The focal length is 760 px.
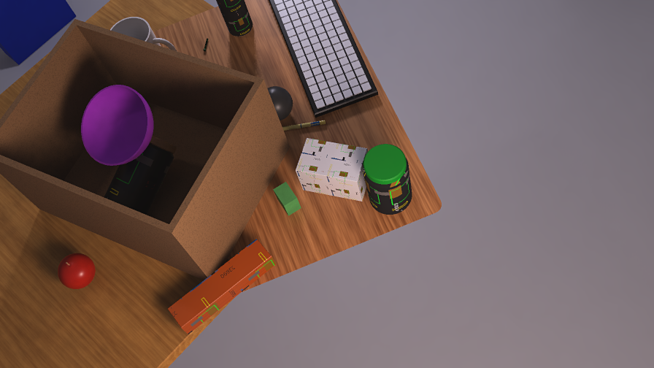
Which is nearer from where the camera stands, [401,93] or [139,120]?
[139,120]

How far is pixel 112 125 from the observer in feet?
4.49

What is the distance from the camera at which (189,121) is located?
4.932ft

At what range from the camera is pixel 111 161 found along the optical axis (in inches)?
52.24

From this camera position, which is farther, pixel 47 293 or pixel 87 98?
pixel 87 98

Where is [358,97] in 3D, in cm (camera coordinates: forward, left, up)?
(145.5, -6.1, 16.6)

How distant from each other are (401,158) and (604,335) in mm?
1144

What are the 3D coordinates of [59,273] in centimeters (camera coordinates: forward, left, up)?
(133.3, 47.1, -15.7)

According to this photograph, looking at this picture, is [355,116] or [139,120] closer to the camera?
[139,120]

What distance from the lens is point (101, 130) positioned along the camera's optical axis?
1363 mm

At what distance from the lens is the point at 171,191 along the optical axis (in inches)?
56.42

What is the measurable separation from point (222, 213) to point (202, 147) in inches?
9.35

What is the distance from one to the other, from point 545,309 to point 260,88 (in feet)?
4.12

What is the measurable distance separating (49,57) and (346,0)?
63.25 inches

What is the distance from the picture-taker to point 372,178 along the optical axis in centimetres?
123.9

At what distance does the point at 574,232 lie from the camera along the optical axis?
223.0 centimetres

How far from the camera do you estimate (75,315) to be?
4.420ft
